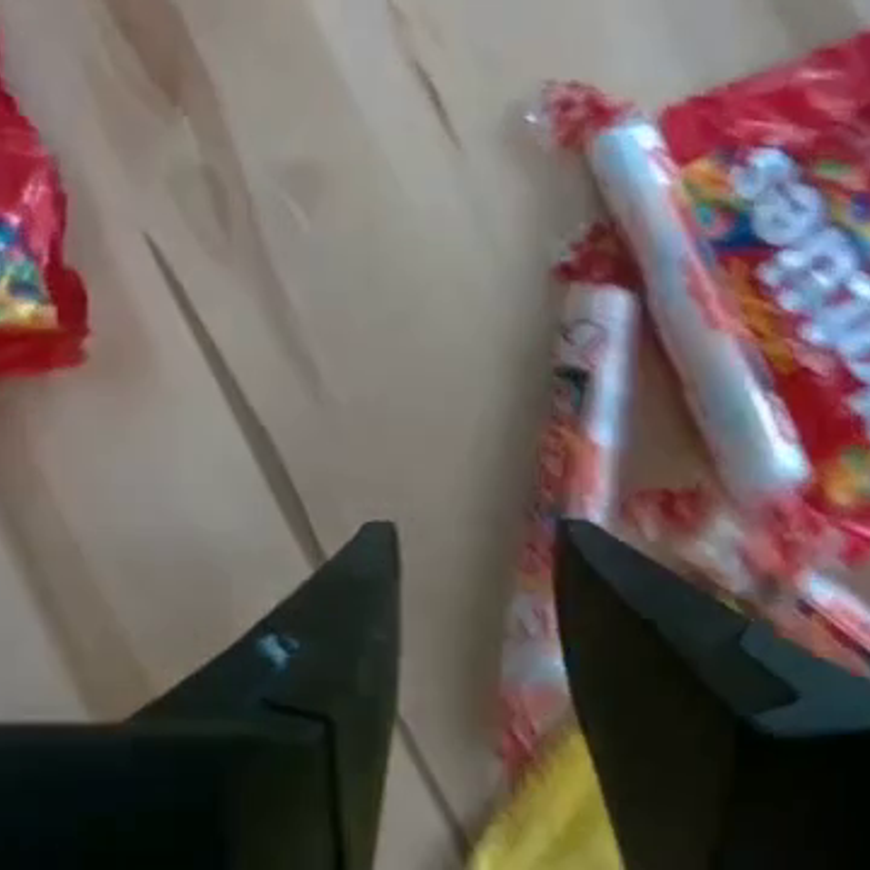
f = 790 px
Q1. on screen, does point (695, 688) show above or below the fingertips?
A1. Point (695, 688) appears below the fingertips in the picture.

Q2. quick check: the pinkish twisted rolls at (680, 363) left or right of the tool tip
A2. For alignment with the pinkish twisted rolls at (680, 363), the direction of travel is right.

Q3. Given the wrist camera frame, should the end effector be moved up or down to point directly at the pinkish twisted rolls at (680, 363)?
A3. In the wrist camera image, pointing straight at the pinkish twisted rolls at (680, 363) requires the gripper to move up.

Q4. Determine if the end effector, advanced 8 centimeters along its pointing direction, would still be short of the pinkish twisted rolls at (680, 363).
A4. Nope.

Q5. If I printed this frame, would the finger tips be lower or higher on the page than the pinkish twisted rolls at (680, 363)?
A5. The finger tips are lower in the frame.

